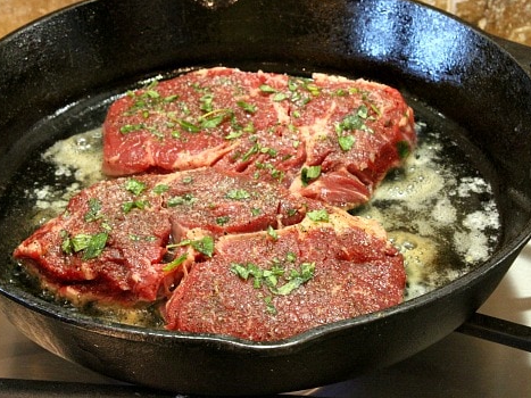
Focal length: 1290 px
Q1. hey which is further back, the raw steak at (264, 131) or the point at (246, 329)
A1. The raw steak at (264, 131)

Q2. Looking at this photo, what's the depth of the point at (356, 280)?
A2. 56.3 cm

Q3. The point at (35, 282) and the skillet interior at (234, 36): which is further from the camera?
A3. The skillet interior at (234, 36)

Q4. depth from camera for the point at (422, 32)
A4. 68.1 cm

